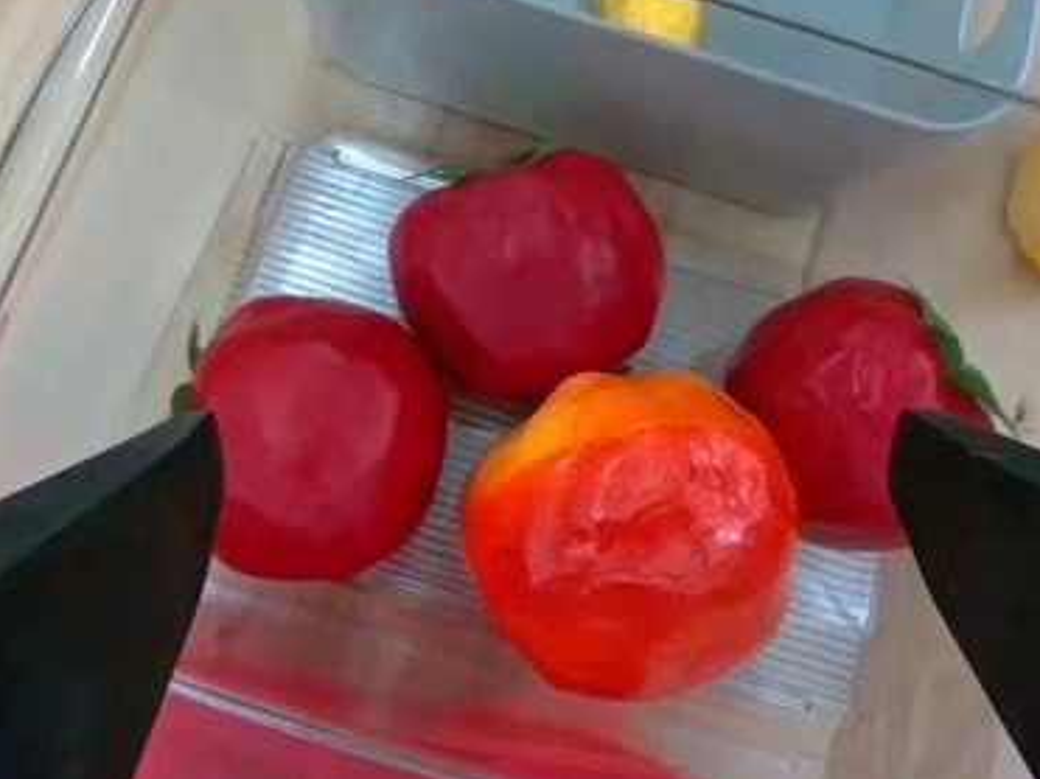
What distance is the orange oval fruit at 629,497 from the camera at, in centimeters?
18.4
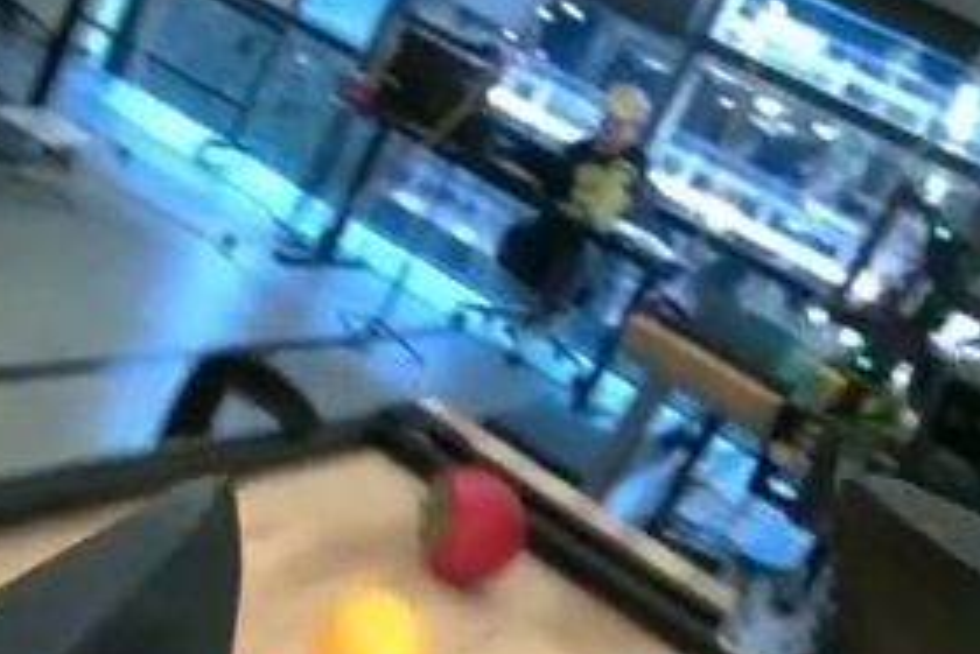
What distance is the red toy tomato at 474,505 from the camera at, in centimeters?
68.4
